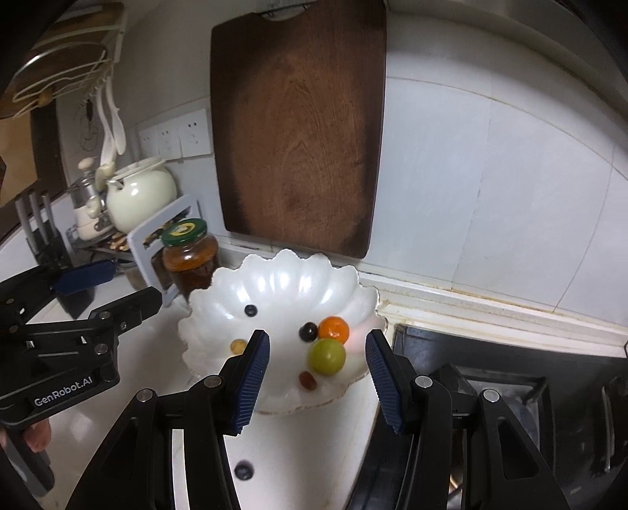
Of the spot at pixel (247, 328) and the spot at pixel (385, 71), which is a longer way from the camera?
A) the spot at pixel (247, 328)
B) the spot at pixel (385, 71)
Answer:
A) the spot at pixel (247, 328)
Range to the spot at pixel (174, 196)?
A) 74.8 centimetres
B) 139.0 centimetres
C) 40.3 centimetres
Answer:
C) 40.3 centimetres
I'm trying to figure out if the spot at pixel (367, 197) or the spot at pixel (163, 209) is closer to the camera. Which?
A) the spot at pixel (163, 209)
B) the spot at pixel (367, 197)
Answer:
B) the spot at pixel (367, 197)
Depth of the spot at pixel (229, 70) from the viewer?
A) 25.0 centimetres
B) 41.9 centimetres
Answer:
A) 25.0 centimetres
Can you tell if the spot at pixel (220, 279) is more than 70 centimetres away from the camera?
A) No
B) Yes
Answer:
A) No
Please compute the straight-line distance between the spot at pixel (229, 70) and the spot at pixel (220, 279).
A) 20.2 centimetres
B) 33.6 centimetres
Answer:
B) 33.6 centimetres
